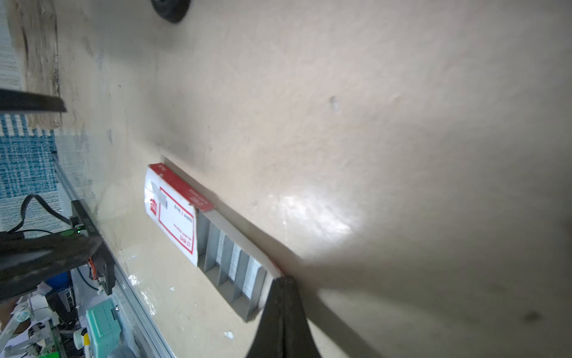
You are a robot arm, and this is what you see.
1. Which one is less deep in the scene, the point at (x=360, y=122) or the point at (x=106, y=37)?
The point at (x=360, y=122) is closer to the camera.
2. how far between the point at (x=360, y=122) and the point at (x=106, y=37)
Close to 24.1 centimetres.
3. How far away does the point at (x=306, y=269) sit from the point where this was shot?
Around 9.1 centimetres.
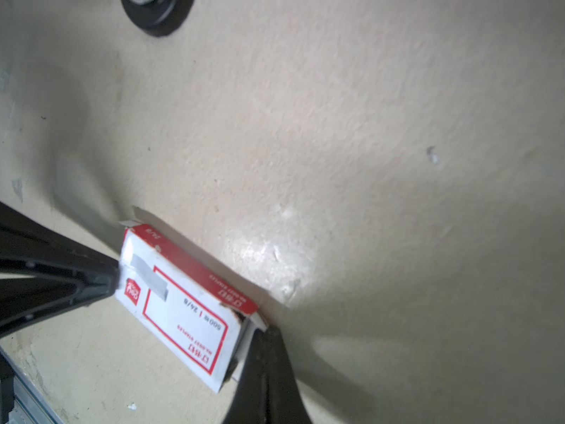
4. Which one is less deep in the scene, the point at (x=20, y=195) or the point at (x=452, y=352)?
The point at (x=452, y=352) is closer to the camera.
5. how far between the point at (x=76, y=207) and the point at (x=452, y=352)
Close to 19.3 centimetres.
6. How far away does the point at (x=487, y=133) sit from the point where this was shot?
Around 6.4 centimetres.
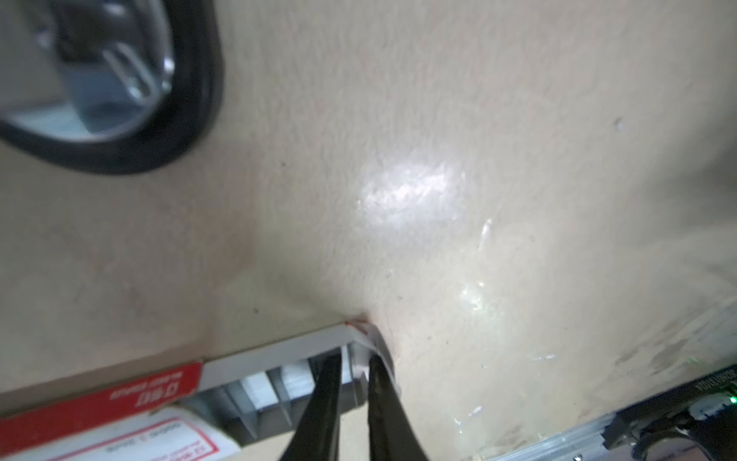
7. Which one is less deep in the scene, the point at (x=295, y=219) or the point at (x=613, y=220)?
The point at (x=295, y=219) is closer to the camera.
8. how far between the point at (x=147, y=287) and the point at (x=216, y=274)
Close to 1.6 centimetres.
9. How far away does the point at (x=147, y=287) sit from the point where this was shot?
Around 6.4 centimetres.
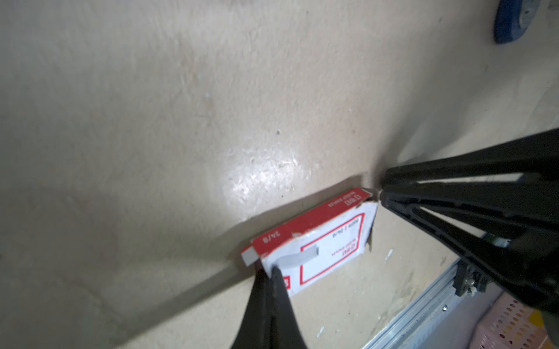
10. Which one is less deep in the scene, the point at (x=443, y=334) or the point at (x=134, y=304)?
The point at (x=134, y=304) is closer to the camera.
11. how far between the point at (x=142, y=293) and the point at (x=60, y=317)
Close to 2.4 centimetres.
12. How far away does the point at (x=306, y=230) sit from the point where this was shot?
Around 9.2 centimetres.
